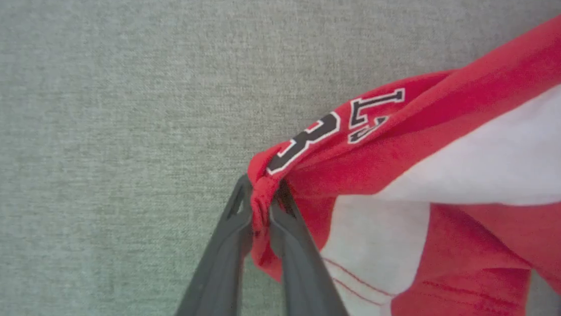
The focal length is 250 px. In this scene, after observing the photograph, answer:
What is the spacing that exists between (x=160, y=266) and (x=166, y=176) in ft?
0.12

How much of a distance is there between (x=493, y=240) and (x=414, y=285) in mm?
40

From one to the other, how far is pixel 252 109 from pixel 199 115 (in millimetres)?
24

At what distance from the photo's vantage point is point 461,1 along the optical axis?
5.21 inches

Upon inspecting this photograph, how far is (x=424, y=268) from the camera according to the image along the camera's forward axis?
0.10 m

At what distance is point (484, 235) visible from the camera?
0.348 feet

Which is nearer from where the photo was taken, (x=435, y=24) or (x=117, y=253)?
(x=117, y=253)

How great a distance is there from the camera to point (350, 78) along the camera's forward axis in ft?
0.39

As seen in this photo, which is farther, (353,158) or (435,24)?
(435,24)

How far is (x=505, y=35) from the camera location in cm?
13.2

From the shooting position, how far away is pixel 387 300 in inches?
3.95

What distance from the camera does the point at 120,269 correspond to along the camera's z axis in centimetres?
9.9

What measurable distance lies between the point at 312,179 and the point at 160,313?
3.36 inches

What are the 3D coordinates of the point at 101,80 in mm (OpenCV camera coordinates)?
(-80, -35, 107)

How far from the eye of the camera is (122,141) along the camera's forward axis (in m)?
0.10

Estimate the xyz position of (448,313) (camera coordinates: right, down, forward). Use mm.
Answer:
(76, 70, 109)

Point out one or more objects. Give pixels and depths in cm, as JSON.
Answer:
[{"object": "white-trimmed hem", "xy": [369, 283], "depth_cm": 10.0}]
